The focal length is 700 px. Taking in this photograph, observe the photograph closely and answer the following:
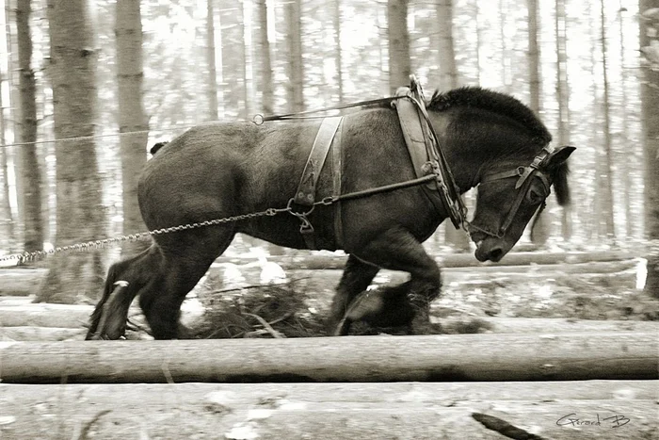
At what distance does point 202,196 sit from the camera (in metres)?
4.75

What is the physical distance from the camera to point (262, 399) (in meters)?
3.32

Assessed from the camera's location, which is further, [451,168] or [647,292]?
[647,292]

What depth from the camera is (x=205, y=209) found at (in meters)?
4.73

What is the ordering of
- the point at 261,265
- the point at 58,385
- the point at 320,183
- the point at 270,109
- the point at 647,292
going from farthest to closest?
the point at 270,109, the point at 261,265, the point at 647,292, the point at 320,183, the point at 58,385

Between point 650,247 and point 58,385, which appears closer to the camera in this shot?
point 58,385

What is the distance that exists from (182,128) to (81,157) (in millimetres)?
2250

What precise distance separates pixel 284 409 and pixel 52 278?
437 cm

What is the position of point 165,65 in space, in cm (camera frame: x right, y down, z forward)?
(-470, -442, 2014)

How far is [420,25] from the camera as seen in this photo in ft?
57.3

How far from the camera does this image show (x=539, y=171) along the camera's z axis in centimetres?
475

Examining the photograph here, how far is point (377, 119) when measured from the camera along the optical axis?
4.88 meters

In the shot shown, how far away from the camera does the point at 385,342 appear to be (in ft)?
12.3

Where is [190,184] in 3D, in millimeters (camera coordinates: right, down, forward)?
(-937, -241, 4750)

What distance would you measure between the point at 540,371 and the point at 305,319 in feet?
6.91

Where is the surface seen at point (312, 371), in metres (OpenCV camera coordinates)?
(-0.09, 0.80, 3.71)

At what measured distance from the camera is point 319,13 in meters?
22.3

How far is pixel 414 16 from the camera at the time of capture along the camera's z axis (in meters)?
17.9

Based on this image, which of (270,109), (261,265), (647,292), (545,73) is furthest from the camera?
(545,73)

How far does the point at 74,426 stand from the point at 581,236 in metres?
25.9

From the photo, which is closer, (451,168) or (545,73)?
(451,168)

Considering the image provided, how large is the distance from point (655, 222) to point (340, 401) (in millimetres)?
4040

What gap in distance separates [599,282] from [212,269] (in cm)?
436
